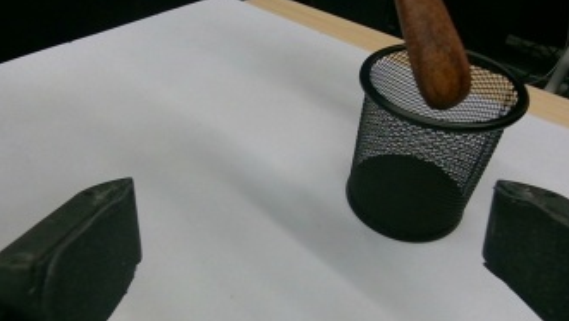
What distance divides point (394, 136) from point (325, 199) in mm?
89

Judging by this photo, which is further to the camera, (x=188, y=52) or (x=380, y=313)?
(x=188, y=52)

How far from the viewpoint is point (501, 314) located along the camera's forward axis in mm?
210

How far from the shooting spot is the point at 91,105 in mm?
361

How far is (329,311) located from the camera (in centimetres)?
21.1

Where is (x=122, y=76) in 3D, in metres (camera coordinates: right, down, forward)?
(-0.175, -0.091, 0.402)

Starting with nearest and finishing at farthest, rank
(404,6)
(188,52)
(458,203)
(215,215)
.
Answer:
(404,6) < (458,203) < (215,215) < (188,52)

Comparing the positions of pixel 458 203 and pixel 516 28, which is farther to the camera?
pixel 516 28

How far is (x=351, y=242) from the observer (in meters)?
0.246

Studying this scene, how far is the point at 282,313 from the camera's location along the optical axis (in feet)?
0.689

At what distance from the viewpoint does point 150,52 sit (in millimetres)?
442

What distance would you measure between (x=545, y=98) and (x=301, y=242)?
0.338 metres

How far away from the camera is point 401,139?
7.83 inches

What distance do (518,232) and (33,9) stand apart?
90.1cm

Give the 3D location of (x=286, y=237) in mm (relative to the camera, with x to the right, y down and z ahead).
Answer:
(1, 52, 249)

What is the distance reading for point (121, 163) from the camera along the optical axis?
0.300m

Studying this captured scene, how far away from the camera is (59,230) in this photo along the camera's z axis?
0.062 meters

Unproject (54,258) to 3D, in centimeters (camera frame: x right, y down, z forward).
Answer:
(-3.5, 1.5, 5.6)

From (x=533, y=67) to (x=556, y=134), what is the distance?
1.654 m

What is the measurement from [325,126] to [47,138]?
24.6 centimetres

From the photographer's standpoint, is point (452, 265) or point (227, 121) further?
point (227, 121)

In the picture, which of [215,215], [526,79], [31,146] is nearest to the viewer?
[215,215]

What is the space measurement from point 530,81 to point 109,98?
173.9 cm
